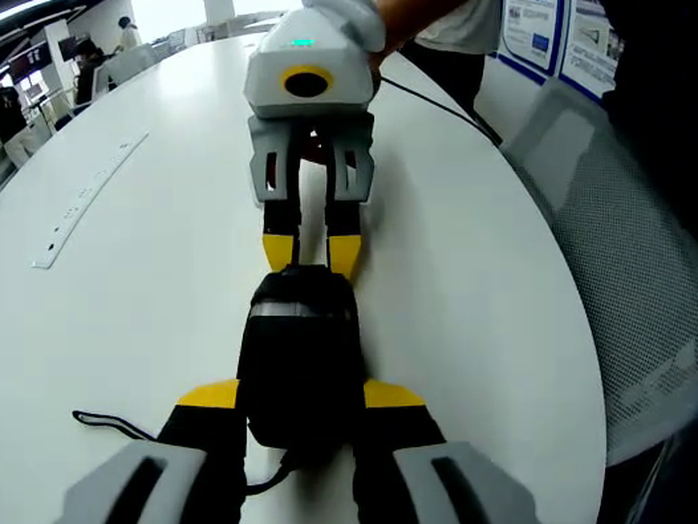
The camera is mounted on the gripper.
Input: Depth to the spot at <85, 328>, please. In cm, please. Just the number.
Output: 15.3
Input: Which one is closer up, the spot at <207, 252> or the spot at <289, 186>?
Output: spot at <289, 186>
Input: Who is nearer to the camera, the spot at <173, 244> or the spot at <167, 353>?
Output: spot at <167, 353>
